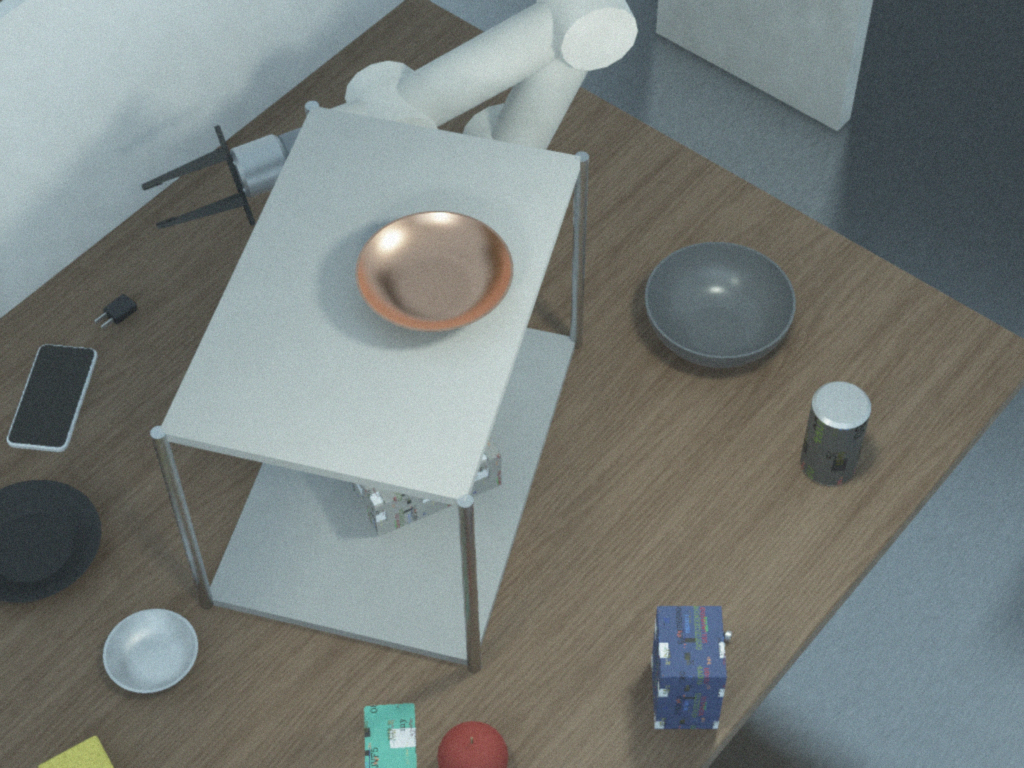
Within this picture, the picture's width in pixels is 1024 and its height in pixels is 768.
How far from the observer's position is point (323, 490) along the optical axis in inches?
83.36

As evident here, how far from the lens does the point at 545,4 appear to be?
2127mm

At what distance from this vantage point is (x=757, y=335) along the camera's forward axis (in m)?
2.25

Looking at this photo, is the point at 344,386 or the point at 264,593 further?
the point at 264,593

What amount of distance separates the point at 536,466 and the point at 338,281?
0.38m

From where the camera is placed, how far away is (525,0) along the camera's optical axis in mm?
3618

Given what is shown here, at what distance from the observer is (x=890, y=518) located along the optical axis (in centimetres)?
210.2

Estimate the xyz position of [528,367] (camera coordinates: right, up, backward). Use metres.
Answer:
(0.020, 0.020, -2.221)

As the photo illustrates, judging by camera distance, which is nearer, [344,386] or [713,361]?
[344,386]

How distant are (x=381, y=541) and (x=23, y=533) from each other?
1.353 ft

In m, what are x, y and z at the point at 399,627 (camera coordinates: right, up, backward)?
(-0.124, -0.268, -2.009)

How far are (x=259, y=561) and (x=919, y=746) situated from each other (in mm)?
1107

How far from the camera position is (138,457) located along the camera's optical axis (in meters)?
2.16

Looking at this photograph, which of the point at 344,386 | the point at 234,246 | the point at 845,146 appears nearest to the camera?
the point at 344,386

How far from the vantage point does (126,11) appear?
217.8 centimetres

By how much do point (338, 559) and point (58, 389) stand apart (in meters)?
0.43

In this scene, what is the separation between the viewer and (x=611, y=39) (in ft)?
6.95
